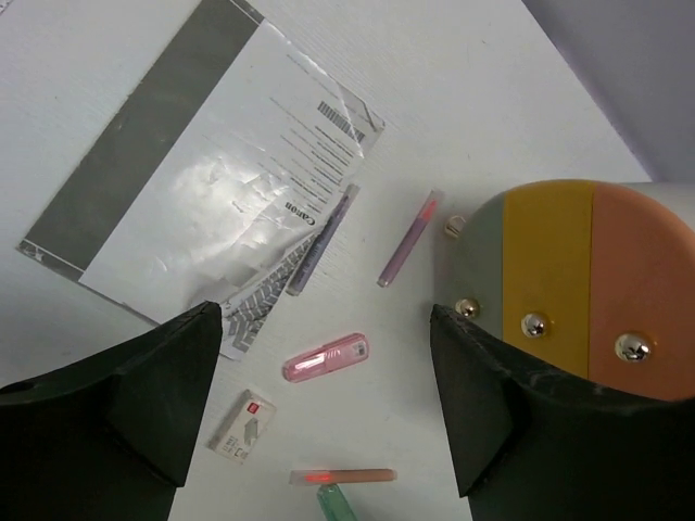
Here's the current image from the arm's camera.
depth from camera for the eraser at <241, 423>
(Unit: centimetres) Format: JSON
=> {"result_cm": 37.0}
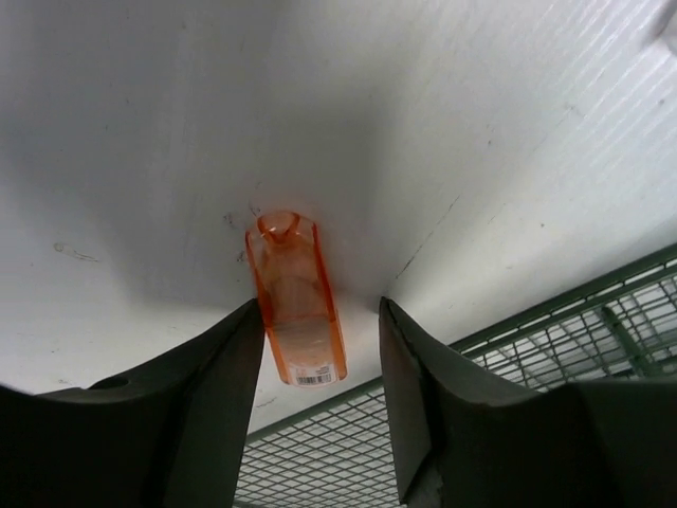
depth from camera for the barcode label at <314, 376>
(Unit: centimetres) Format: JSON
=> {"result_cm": 14.2}
